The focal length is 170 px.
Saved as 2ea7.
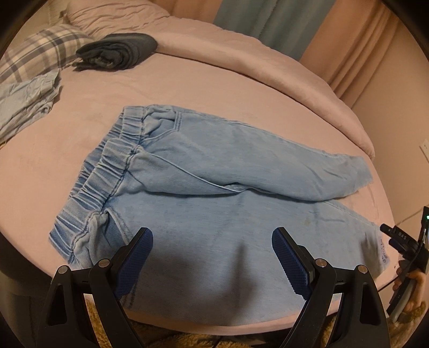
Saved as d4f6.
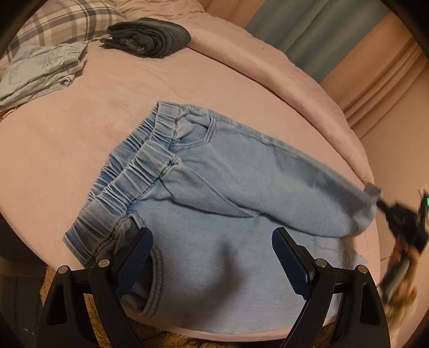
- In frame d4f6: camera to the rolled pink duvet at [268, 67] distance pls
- I'd estimate 468 mm.
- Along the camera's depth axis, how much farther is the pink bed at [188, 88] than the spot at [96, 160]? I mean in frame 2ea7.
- 199 mm behind.
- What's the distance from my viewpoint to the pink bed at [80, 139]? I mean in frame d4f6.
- That's 156 mm.
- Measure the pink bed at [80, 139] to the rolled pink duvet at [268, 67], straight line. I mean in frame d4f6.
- I get 604 mm.
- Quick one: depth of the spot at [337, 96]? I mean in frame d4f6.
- 996 mm, roughly.
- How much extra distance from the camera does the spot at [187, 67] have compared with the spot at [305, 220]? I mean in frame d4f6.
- About 135 mm further away.
